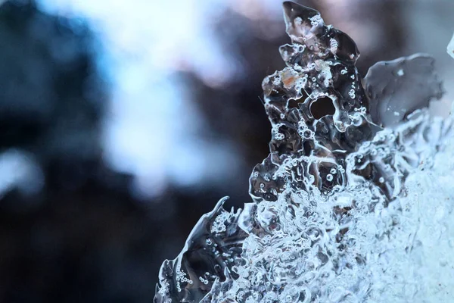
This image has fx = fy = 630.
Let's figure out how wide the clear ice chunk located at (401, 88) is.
Roughly 2.2 cm.
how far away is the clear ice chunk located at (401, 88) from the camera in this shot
The clear ice chunk located at (401, 88) sits about 18.4 cm away.
